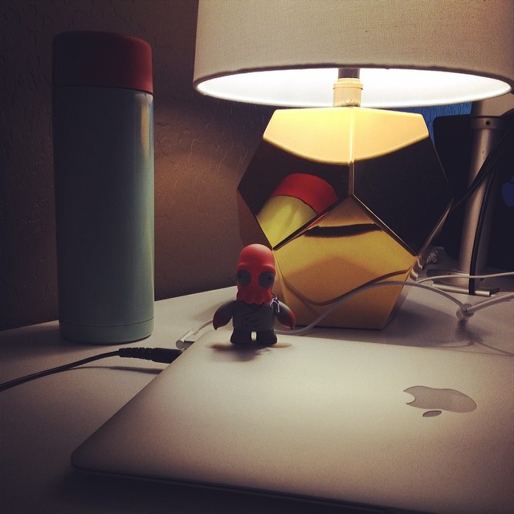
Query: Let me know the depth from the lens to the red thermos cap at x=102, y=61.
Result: It's about 57.3 cm away.
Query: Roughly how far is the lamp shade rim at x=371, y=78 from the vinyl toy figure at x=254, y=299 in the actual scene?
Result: It's about 30.1 cm.
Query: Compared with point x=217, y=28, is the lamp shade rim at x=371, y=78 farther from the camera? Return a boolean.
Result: True
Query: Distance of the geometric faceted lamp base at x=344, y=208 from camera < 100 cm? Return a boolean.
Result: True
